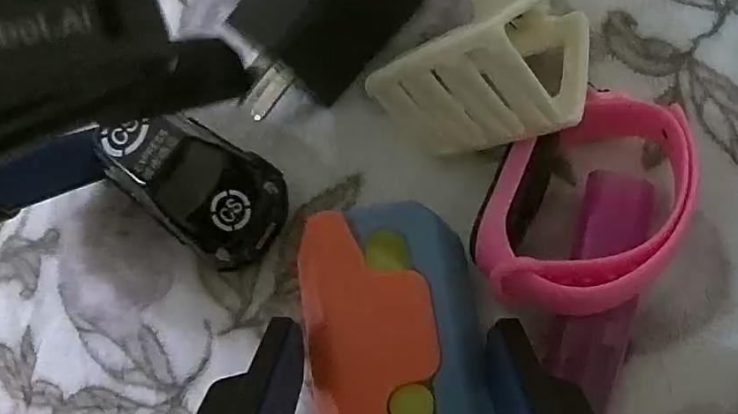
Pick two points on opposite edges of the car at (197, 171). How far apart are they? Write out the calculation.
Real size ~ 3.0 cm
Edge pixels: (159, 223), (222, 138)
Apparent size = sqrt((222 - 159)**2 + (223 - 138)**2) = 106 px
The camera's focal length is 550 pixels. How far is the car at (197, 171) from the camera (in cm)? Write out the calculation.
Distance = focal length * real size / apparent size = 550 * 3.0 / 106 = 15.6 cm
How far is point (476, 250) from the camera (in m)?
0.125
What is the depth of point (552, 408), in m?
0.087
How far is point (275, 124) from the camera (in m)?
0.170
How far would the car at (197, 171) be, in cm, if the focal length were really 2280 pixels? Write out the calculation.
Distance = focal length * real size / apparent size = 2280 * 3.0 / 106 = 64.5 cm
